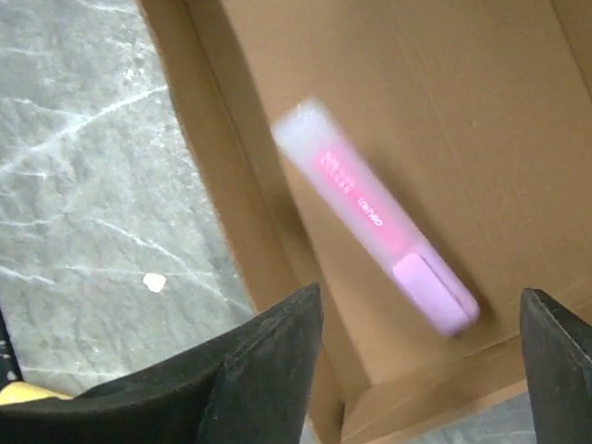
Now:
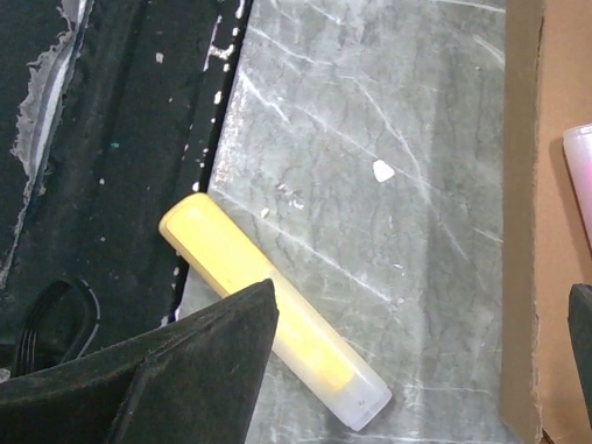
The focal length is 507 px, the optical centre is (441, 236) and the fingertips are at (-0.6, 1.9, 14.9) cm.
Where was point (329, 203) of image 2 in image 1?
[125, 331]
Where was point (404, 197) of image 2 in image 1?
[184, 294]
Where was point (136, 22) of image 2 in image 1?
out of view
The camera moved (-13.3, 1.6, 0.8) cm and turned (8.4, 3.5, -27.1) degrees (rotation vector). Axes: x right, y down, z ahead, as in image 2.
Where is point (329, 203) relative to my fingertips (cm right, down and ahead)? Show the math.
Same point in image 1: (125, 331)
Lens distortion: small
Without the rotation = (125, 331) rotated by (-8.4, -3.5, 27.1) degrees = (48, 239)
Shift in x = 48 − 329 = -281 px
Pixels from centre = 48 − 441 = -393 px
Depth = (focal length × move right − pixels from centre × move ahead) / shift = (507 × (-13.3) − (-393) × 0.8) / (-281) = (-6743.1 − (-314.4)) / (-281) = -6428.7 / (-281) = 22.9 cm
Right of the camera = (x − centre x) × depth / focal length = (329 − 441) × 22.9 / 507 = -5.1 cm
Down from the camera = (y − centre y) × depth / focal length = (203 − 236) × 22.9 / 507 = -1.5 cm
Offset = (right, down, depth) − fingertips = (-5.1, -1.5, 22.9) − (-0.6, 1.9, 14.9) = (-4.5, -3.4, 8.0) cm
Would the fingertips close on that exact spot? no
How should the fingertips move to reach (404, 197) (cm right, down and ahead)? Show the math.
Same point in image 1: (184, 294)
Lens distortion: small
Without the rotation = (184, 294) rotated by (-8.4, -3.5, 27.1) degrees = (126, 233)
Shift in x = 126 − 404 = -278 px
Pixels from centre = 126 − 441 = -315 px
Depth = (focal length × move right − pixels from centre × move ahead) / shift = (507 × (-13.3) − (-315) × 0.8) / (-278) = (-6743.1 − (-252)) / (-278) = -6491.1 / (-278) = 23.3 cm
Right of the camera = (x − centre x) × depth / focal length = (404 − 441) × 23.3 / 507 = -1.7 cm
Down from the camera = (y − centre y) × depth / focal length = (197 − 236) × 23.3 / 507 = -1.8 cm
Offset = (right, down, depth) − fingertips = (-1.7, -1.8, 23.3) − (-0.6, 1.9, 14.9) = (-1.1, -3.7, 8.4) cm
Would the fingertips close on that exact spot? no
